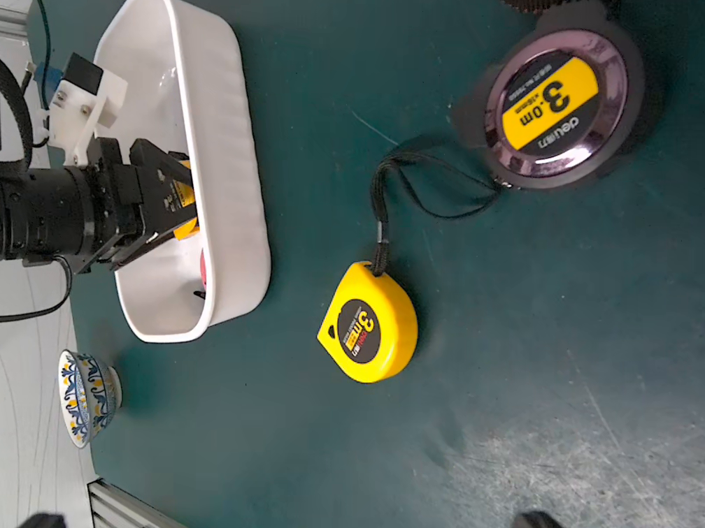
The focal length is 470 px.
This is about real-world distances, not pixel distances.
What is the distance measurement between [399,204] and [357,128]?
0.178ft

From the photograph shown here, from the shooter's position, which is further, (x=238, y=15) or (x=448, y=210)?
(x=238, y=15)

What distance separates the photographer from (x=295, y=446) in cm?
35.5

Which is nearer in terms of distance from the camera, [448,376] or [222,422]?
[448,376]

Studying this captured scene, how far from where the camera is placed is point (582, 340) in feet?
0.74

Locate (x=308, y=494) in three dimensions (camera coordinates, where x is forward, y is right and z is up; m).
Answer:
(0.348, -0.034, -0.162)

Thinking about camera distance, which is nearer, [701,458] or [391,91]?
[701,458]

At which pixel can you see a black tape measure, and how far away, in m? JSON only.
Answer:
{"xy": [550, 100], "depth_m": 0.193}

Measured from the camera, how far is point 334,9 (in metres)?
0.30

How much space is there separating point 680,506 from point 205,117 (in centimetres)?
31.0

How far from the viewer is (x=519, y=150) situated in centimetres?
20.0

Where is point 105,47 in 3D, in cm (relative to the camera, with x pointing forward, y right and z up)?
(38.9, -21.8, 17.8)

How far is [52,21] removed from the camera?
644 mm

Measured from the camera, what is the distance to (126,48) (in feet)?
1.30

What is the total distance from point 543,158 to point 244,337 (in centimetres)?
26.9

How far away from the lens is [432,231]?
0.884 feet

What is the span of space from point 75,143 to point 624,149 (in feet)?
0.99

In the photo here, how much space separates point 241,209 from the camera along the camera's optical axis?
33.0cm
